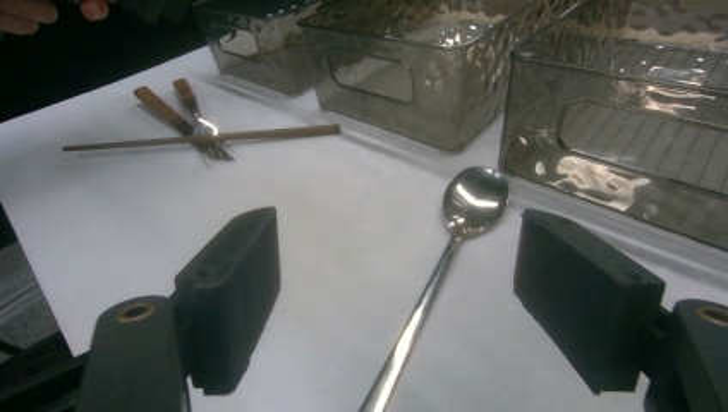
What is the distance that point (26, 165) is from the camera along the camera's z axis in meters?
0.343

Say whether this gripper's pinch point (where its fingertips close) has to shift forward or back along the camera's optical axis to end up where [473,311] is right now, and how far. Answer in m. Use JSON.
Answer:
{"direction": "forward", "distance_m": 0.064}

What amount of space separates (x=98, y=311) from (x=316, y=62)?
0.765 ft

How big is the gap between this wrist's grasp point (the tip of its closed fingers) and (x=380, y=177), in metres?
0.151

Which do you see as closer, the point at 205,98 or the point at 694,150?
the point at 694,150

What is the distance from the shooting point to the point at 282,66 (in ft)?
1.162

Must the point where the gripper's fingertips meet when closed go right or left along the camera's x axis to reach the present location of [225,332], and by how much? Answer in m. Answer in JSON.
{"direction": "left", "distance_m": 0.033}

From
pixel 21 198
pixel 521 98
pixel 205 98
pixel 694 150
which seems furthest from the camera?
pixel 205 98

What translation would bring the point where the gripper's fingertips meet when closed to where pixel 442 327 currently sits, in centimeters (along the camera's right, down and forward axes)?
(2.8, 5.0, 6.1)

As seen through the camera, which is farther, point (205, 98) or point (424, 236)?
point (205, 98)

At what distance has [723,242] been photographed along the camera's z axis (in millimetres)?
176

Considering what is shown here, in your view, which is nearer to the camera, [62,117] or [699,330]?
[699,330]

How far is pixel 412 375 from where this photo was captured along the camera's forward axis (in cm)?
15.9

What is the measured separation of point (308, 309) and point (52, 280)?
17.0 cm

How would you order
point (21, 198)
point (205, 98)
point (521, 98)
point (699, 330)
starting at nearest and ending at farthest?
point (699, 330)
point (521, 98)
point (21, 198)
point (205, 98)

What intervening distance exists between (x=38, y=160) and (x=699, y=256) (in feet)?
1.646

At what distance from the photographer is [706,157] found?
161mm

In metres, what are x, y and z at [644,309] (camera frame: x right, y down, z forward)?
(0.051, 0.019, 0.067)

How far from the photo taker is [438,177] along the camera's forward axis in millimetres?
252

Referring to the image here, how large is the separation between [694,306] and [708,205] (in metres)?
0.151

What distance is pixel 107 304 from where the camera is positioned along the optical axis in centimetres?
21.0

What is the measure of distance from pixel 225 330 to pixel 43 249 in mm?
271

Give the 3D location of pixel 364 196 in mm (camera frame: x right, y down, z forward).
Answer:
(1, -6, 249)

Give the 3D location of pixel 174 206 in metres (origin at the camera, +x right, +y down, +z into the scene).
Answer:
(-0.137, 0.001, 0.269)

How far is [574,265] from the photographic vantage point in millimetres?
79

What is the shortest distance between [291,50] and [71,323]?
10.69 inches

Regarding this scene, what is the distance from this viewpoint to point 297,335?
18.0 centimetres
